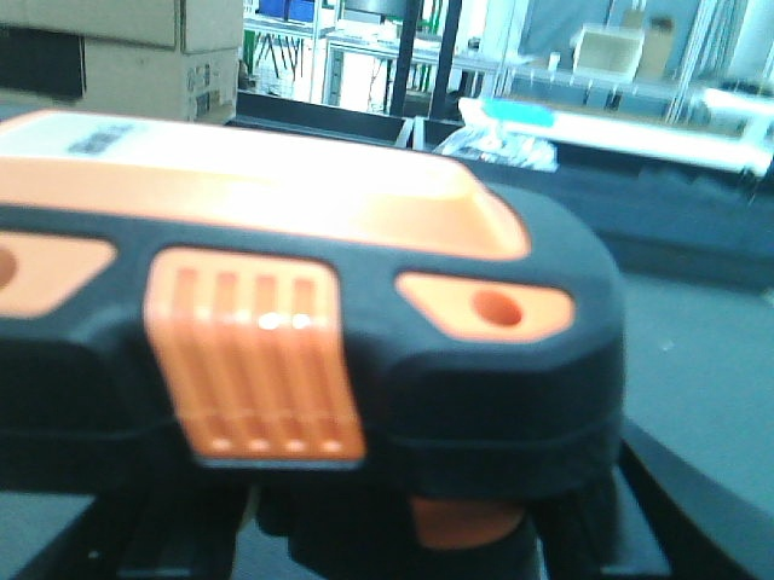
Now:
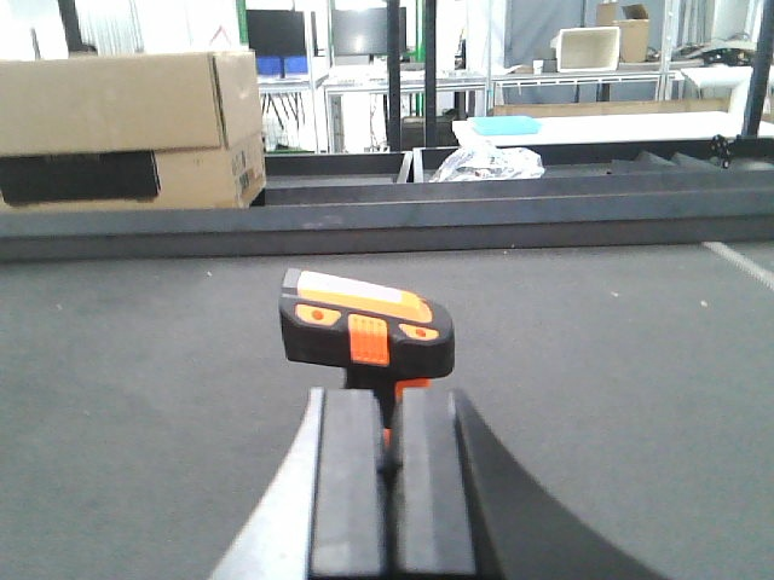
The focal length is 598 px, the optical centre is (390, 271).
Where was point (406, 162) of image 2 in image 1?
[406, 130]
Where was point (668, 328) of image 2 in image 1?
[745, 411]
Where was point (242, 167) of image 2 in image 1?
[203, 84]
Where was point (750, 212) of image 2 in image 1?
out of view
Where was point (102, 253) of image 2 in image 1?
out of view
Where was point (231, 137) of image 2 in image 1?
[192, 38]
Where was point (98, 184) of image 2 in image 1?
[3, 68]
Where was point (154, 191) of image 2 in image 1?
[77, 91]
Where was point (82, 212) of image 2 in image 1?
out of view
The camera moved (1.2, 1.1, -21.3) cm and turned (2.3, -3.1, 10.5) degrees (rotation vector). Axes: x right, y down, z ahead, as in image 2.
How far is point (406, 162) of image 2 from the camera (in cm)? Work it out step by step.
Same point in image 1: (406, 130)
Lens distortion: small
Without the rotation = (406, 130) rotated by (-2.3, 3.1, -10.5) degrees = (414, 151)
Parallax in y = 151 - 162 = -11 px
Pixels from centre = 151 - 271 = -120 px
Depth = (focal length × move down - pixels from centre × move ahead) / parallax = (598 × 1.1 - (-120) × (-21.3)) / (-11) = (657.8 - 2556) / (-11) = -1898.2 / (-11) = 172.6 cm
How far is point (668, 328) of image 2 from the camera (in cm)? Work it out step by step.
Same point in image 1: (745, 411)
Lens distortion: small
Without the rotation = (745, 411) rotated by (-2.3, 3.1, -10.5) degrees = (816, 369)
Parallax in x = 816 - 668 = 148 px
Pixels from centre = 816 - 390 = 426 px
Depth = (focal length × move right - pixels from centre × move ahead) / parallax = (598 × 1.2 - 426 × (-21.3)) / 148 = (717.6 - (-9073.8)) / 148 = 9791.4 / 148 = 66.2 cm
